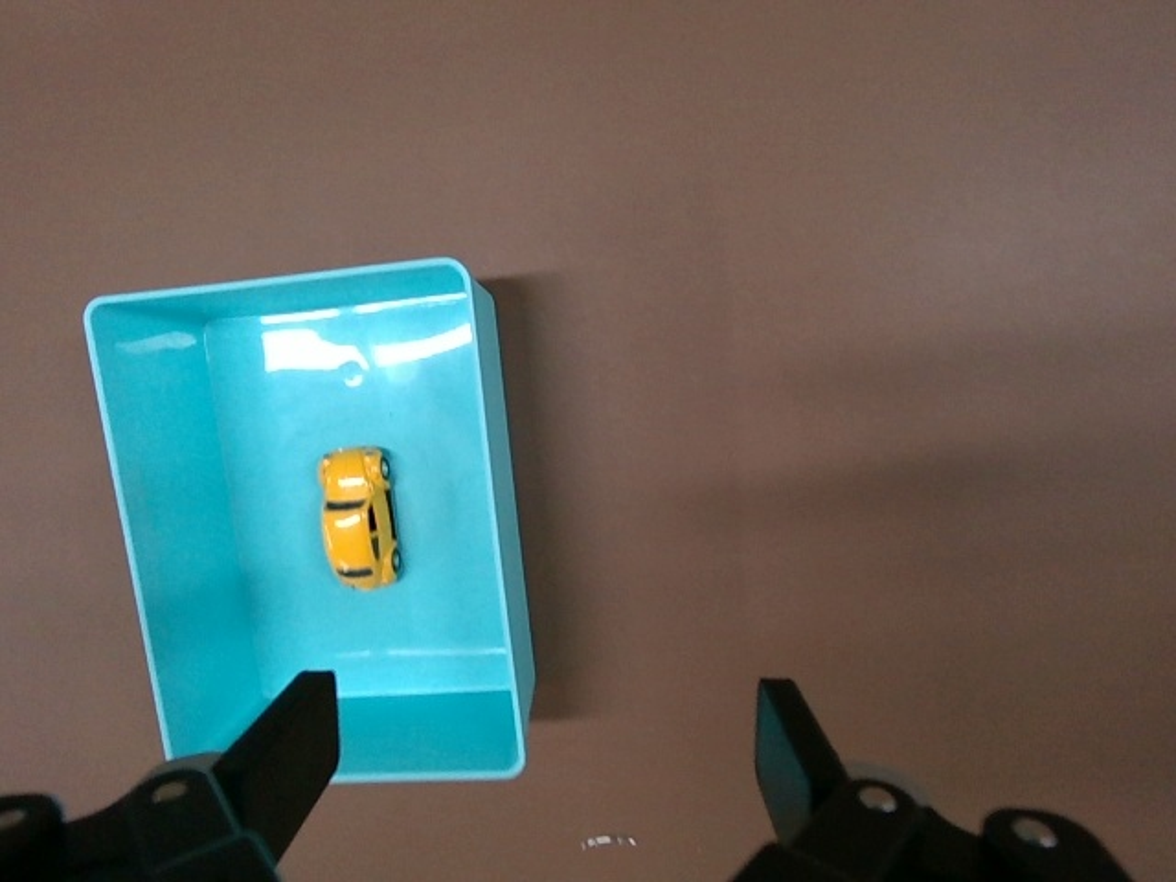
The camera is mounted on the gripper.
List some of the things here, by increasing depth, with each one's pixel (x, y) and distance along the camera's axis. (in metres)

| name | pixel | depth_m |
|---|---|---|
| yellow toy car | [361, 542] | 0.498 |
| blue plastic bin | [221, 405] | 0.531 |

